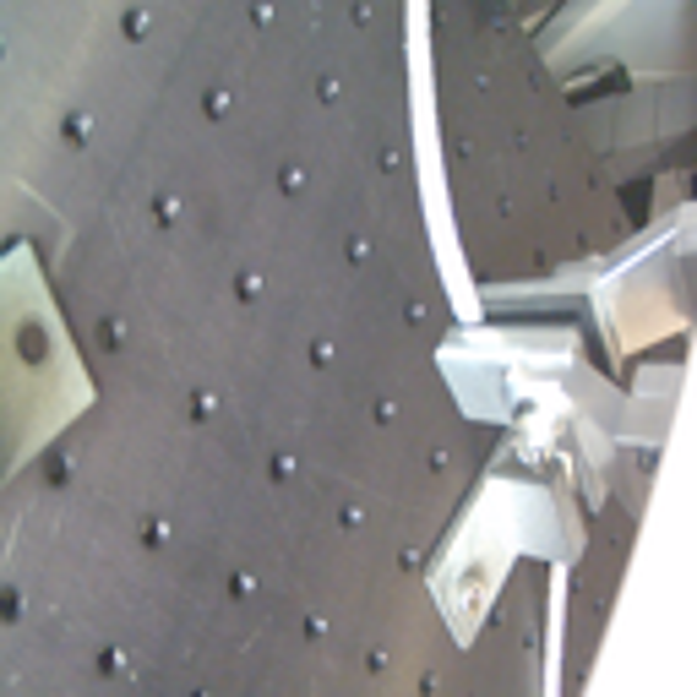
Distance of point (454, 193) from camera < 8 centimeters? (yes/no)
No.
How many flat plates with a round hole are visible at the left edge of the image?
One
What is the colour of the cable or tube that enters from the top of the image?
White
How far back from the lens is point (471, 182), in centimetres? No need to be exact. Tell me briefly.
The depth of point (471, 182) is 19 centimeters.
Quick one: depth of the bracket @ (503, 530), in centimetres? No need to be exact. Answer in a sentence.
The distance between the camera and the bracket @ (503, 530) comes out to 19 centimeters.
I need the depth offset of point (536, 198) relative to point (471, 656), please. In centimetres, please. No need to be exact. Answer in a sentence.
Point (536, 198) is more remote from the camera than point (471, 656) by 3 centimeters.
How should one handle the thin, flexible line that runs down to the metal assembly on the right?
Handle it gently, and avoid pulling or sharply bending it where it meets the metal assembly.
